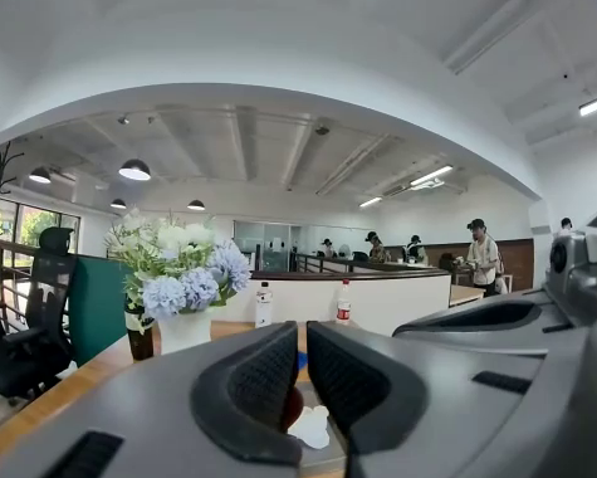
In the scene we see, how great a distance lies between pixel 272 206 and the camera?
17.785 ft

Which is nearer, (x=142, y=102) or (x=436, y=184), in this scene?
(x=142, y=102)

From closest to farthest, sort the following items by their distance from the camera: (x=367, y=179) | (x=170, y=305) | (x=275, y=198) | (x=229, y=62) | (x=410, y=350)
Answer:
1. (x=410, y=350)
2. (x=170, y=305)
3. (x=229, y=62)
4. (x=367, y=179)
5. (x=275, y=198)

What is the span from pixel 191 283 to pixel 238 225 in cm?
560.2

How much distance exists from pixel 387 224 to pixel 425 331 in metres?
5.902

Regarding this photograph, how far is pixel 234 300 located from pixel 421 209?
540.5cm

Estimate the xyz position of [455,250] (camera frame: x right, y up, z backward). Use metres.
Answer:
(3.799, -0.322, -3.840)

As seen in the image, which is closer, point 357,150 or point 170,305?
point 170,305

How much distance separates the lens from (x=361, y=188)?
17.209 feet

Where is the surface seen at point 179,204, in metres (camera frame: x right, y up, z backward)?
(-3.473, 0.986, -4.913)

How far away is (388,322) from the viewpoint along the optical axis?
1006mm

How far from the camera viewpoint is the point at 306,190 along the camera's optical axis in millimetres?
5519

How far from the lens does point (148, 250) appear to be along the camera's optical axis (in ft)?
0.562

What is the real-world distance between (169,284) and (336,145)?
408.3 cm

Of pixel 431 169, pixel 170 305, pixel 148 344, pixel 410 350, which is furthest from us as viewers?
pixel 431 169

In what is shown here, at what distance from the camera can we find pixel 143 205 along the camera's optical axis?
464.3 centimetres

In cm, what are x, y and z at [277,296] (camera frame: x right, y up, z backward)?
(-10.2, -27.5, -88.5)

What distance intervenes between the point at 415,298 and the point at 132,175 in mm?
3696

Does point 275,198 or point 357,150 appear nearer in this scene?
point 357,150

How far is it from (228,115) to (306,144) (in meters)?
1.587

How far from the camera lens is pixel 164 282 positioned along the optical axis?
0.512 feet

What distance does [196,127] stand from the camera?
3.006 m

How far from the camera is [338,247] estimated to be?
5441 mm
